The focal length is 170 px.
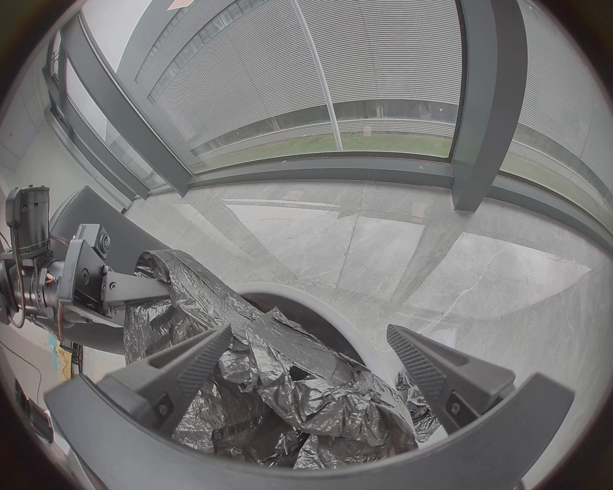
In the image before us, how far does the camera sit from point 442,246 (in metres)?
0.315

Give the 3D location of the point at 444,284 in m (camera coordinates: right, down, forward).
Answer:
(0.294, 0.079, 0.278)

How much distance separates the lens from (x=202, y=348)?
0.061 meters

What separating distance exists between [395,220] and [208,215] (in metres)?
0.757

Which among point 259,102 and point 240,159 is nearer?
point 259,102

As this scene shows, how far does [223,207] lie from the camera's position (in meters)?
0.687

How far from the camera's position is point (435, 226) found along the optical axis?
0.342 metres

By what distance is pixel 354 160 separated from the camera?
48.5 centimetres

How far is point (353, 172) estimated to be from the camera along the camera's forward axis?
1.584 feet

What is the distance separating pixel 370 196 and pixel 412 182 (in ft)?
0.464

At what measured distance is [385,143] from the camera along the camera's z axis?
1.389 feet

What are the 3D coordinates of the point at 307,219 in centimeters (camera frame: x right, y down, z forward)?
(0.9, -8.0, 48.6)

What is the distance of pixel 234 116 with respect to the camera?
49.4cm

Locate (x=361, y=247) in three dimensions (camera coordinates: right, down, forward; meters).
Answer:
(0.137, 0.002, 0.387)

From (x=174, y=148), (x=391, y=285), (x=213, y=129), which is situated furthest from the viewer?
(x=174, y=148)

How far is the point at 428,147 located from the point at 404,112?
0.427ft

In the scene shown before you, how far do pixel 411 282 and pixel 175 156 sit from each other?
1385mm

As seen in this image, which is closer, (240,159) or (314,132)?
(314,132)

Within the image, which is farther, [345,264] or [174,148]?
[174,148]

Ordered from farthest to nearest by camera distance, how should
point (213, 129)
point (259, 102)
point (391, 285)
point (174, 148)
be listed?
point (174, 148)
point (213, 129)
point (259, 102)
point (391, 285)

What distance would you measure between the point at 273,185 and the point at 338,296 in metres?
0.497

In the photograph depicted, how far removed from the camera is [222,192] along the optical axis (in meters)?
0.762

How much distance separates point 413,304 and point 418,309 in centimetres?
1.4
